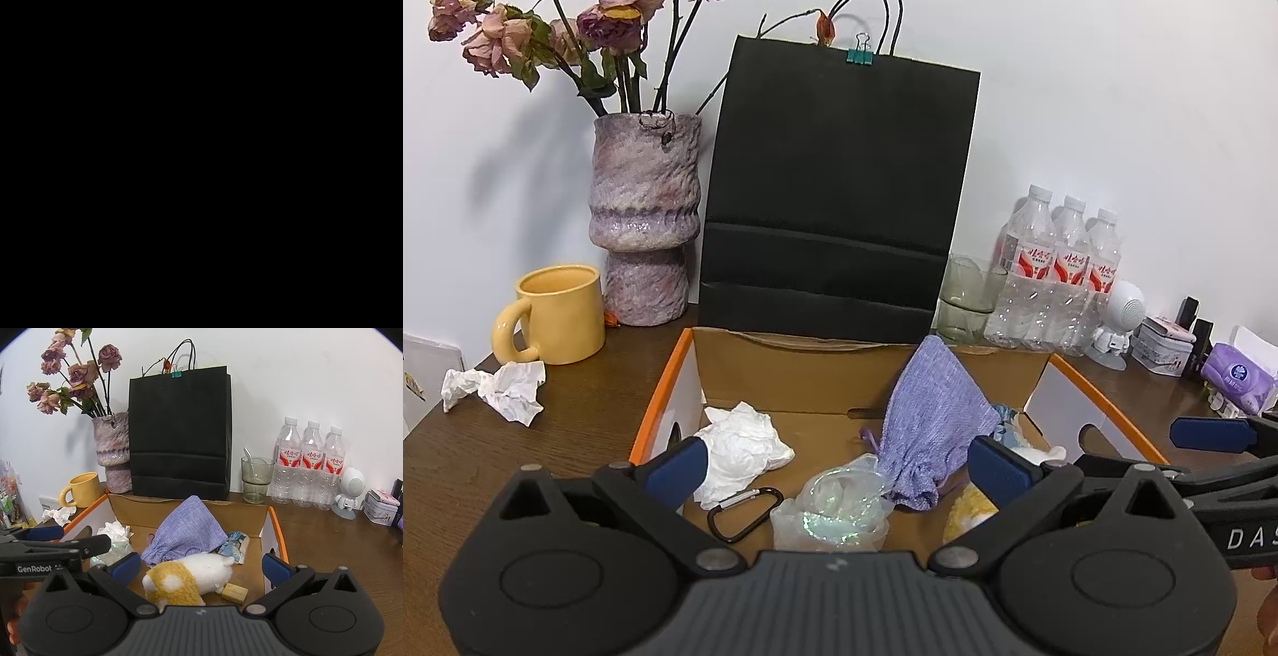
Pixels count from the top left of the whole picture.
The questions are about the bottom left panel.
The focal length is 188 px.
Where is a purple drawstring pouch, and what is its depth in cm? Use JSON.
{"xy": [186, 532], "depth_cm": 28.7}
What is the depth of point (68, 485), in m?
0.759
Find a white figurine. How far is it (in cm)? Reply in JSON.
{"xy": [349, 492], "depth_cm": 38.2}
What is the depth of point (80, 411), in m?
0.554
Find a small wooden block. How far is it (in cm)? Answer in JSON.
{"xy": [234, 592], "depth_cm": 22.8}
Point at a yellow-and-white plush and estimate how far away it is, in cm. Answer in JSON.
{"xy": [186, 577], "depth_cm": 20.3}
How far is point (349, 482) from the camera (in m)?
0.371
